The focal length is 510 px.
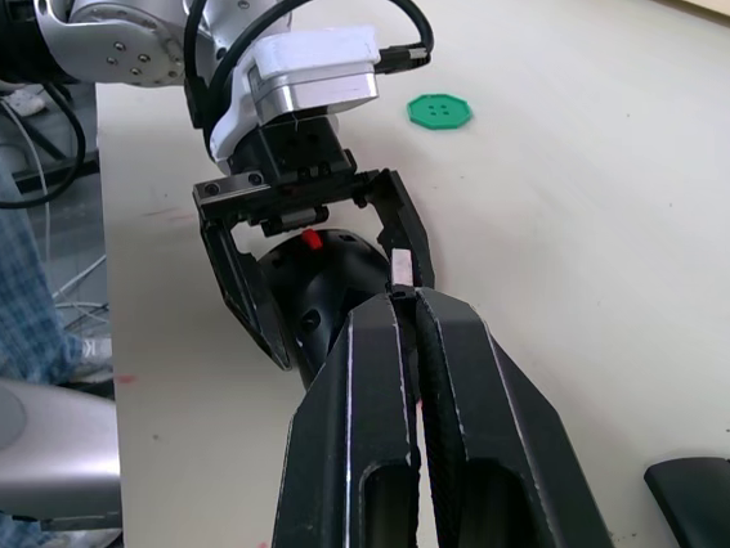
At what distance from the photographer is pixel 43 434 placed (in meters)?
0.372

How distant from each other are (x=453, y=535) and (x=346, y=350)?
0.090 ft

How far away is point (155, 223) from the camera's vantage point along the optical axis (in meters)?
0.303

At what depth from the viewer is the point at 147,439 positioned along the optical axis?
0.208 meters

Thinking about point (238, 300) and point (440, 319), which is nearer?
point (440, 319)

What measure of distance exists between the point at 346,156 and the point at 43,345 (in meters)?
0.999

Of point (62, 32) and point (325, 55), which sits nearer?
point (325, 55)

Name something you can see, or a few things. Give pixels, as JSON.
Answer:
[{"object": "receiver", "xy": [402, 268]}]

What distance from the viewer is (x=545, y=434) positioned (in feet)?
0.207

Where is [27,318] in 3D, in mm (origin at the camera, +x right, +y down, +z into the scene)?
(-642, 84, 939)

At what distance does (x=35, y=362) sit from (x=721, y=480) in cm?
112.8

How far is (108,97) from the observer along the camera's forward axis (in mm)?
411

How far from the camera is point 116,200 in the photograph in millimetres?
319

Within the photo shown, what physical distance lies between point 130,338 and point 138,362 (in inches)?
0.59

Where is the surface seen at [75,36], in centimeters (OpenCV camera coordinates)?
(-14.8, -12.1, 25.2)

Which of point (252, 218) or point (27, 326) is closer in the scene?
point (252, 218)

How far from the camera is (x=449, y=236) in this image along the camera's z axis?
293mm

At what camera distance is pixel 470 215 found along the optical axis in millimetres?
306
